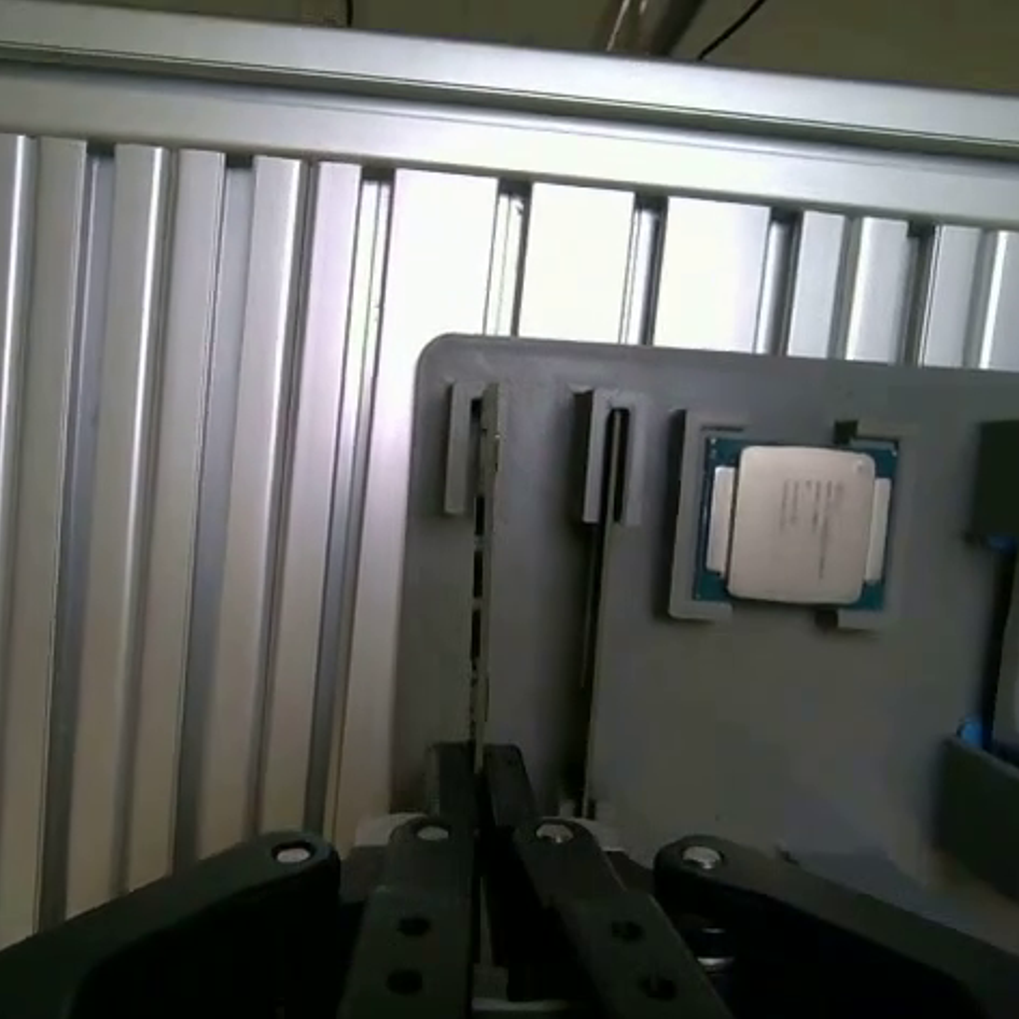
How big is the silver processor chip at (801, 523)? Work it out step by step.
Physical size ≈ 4.1 cm
Edge pixels: (794, 601), (809, 449)
Apparent size = √((809 - 794)² + (601 - 449)²) = 153 px
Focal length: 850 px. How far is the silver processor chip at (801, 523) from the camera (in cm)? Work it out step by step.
Depth = focal length · physical size / apparent size = 850 · 4.1 / 153 = 22.8 cm
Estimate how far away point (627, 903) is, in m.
0.09
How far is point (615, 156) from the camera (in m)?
0.24
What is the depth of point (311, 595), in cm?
25.1
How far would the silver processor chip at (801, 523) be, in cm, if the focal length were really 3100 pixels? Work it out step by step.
Depth = focal length · physical size / apparent size = 3100 · 4.1 / 153 = 83.1 cm
